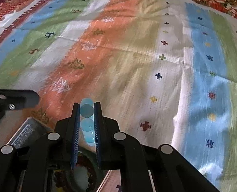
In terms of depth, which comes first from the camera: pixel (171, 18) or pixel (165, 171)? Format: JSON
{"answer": "pixel (165, 171)"}
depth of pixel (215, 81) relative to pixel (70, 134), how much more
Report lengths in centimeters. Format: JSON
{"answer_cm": 23.8}
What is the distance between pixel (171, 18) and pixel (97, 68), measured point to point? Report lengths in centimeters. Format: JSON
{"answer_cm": 33.2}
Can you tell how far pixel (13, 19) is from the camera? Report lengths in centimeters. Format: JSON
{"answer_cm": 47.3}
